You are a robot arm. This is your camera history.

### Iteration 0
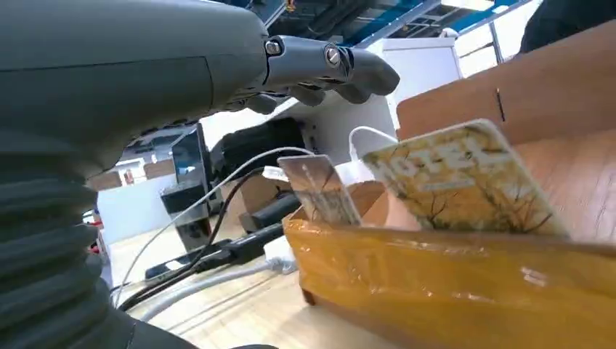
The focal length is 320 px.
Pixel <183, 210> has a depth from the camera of 0.636 m.

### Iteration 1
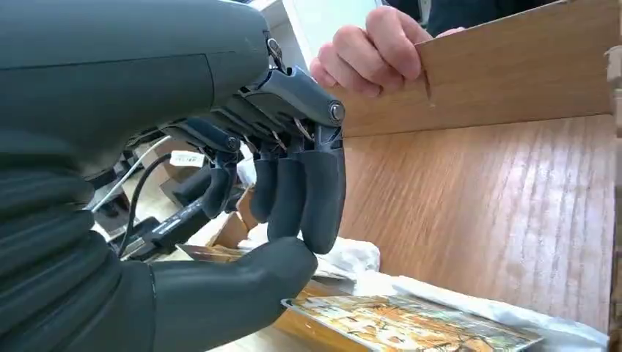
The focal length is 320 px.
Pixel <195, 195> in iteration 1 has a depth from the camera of 0.494 m.

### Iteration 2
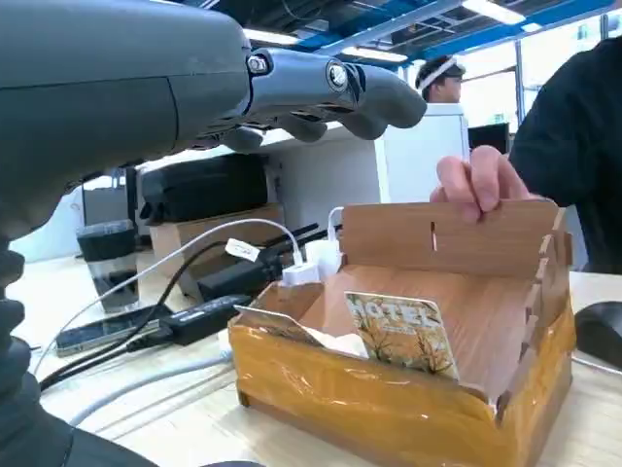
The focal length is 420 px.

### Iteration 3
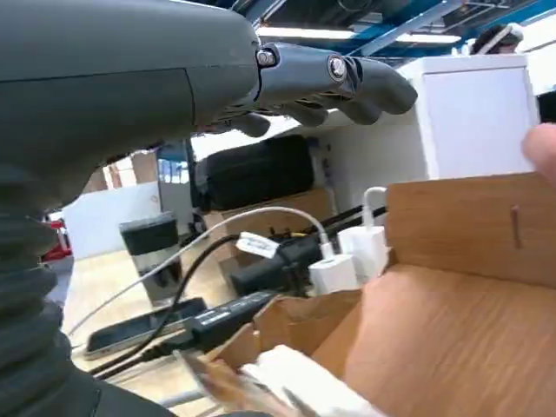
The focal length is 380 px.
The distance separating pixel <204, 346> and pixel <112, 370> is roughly 0.089 m.
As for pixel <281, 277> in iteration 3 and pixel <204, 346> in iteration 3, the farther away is pixel <281, 277> in iteration 3.
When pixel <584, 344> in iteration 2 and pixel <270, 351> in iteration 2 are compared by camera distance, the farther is pixel <584, 344> in iteration 2.
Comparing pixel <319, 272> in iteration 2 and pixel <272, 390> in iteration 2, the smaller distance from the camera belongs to pixel <272, 390> in iteration 2.
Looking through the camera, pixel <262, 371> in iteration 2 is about 0.307 m away.
